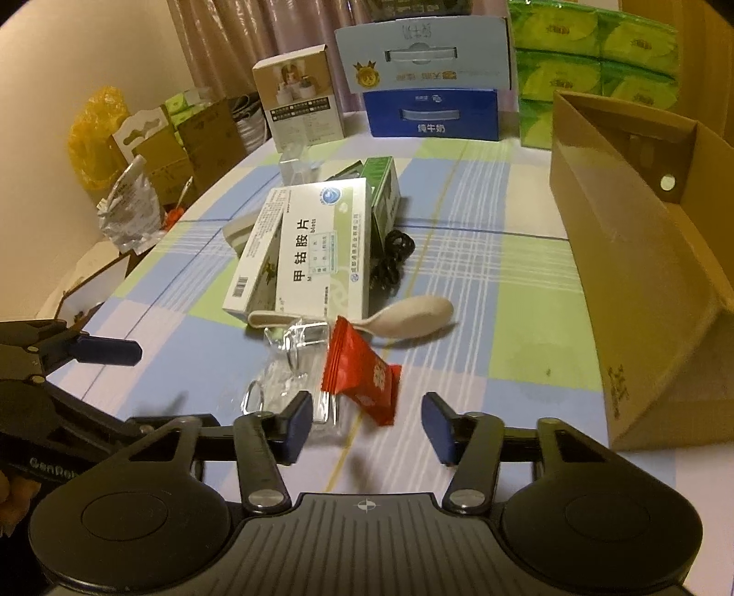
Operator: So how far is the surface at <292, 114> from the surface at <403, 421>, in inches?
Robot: 22.0
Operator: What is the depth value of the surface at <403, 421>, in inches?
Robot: 8.2
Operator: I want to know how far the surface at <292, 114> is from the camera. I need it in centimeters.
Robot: 53.1
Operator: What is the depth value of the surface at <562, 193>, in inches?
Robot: 12.0
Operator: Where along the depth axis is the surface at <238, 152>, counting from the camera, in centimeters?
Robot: 131.2
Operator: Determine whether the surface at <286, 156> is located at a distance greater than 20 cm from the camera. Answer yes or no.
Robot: Yes
